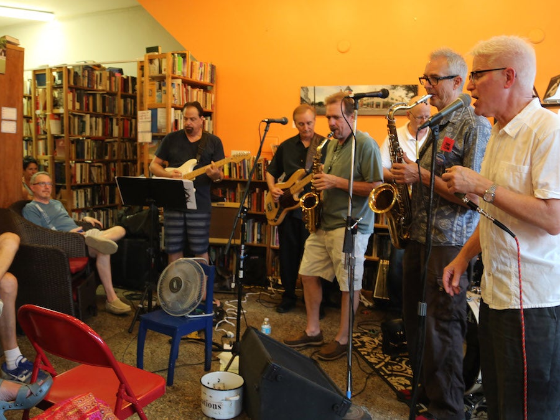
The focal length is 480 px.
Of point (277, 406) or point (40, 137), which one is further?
point (40, 137)

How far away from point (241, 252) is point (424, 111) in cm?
164

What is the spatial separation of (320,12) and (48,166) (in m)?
4.21

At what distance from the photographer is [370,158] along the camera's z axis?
3.15 meters

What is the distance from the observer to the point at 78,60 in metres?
8.46

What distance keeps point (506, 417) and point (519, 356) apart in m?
0.23

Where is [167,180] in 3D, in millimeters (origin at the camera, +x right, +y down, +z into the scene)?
(-833, -222, 3544)

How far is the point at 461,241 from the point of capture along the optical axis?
2.32 metres

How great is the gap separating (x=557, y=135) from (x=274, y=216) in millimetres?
2920

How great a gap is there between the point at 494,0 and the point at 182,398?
4.53m

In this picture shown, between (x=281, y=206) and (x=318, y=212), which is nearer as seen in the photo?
(x=318, y=212)

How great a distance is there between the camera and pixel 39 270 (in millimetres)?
3201

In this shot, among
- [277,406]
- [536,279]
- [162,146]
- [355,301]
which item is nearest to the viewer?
[536,279]

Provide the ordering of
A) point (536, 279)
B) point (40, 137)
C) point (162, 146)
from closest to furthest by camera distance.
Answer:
point (536, 279) → point (162, 146) → point (40, 137)

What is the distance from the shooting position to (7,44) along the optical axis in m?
4.12

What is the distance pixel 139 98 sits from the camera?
6.29 metres

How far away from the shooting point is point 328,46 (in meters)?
5.28

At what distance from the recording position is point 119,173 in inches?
282

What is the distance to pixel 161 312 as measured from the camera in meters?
3.03

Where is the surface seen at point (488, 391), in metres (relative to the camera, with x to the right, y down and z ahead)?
(0.75, 0.66, 1.80)

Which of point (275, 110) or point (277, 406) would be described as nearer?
point (277, 406)

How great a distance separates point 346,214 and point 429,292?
951 mm

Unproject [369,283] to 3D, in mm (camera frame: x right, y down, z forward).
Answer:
(895, 739, 4926)
